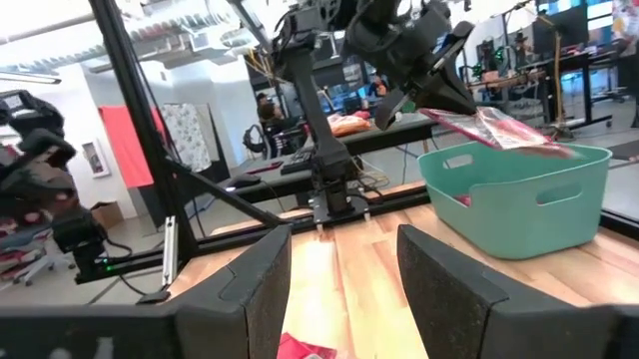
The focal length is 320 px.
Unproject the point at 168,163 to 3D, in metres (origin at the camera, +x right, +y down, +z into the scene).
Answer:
(-0.318, -0.037, 0.689)

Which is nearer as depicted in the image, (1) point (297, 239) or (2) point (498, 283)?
(2) point (498, 283)

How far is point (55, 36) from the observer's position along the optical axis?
400.9 cm

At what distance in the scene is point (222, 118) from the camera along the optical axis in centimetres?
503.1

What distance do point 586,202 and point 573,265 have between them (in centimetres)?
8.1

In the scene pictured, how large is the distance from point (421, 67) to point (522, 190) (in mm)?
200

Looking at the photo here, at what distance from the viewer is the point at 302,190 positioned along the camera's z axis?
1023mm

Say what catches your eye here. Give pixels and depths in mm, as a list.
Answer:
- basket [451, 199]: 517 mm

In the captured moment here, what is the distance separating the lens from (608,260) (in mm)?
390

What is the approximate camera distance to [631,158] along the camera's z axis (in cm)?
266.6

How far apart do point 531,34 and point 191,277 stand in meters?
4.529

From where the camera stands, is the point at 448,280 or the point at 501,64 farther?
the point at 501,64

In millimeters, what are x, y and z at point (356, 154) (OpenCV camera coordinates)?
(123, -81, 992)

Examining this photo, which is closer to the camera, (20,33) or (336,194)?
(336,194)

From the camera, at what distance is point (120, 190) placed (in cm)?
455.2

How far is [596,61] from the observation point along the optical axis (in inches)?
140.09

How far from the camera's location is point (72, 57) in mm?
4116

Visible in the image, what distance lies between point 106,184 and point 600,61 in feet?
20.810
